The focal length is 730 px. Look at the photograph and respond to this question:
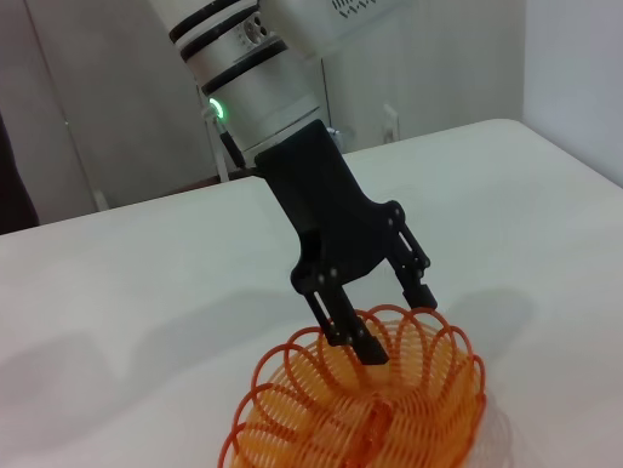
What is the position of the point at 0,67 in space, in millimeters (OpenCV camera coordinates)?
(-649, -349, 1573)

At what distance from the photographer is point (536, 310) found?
0.545 m

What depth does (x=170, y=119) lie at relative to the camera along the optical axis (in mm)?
1762

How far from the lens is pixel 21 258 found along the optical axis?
69.4 cm

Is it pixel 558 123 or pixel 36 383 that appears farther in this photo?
pixel 558 123

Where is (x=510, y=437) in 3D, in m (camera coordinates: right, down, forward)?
(0.121, 0.124, 0.447)

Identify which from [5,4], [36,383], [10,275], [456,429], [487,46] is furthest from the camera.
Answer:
[5,4]

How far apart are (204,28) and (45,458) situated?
0.293m

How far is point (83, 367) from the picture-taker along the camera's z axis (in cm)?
55.1

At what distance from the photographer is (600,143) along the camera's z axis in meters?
0.699

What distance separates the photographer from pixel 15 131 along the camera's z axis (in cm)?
165.9

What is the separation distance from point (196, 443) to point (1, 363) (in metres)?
0.187

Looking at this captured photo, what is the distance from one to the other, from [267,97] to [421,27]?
0.943m

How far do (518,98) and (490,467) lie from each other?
0.525 m

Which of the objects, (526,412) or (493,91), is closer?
(526,412)

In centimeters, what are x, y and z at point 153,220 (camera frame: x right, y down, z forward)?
(-15.6, -1.4, 73.1)

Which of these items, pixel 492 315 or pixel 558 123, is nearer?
pixel 492 315

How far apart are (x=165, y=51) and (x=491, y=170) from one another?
1.108 m

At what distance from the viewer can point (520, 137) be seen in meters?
0.798

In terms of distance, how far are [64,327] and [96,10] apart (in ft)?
3.759

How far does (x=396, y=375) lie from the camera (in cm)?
47.7

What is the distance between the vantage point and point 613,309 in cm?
53.7

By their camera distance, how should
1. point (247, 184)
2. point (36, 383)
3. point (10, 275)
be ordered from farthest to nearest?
point (247, 184), point (10, 275), point (36, 383)
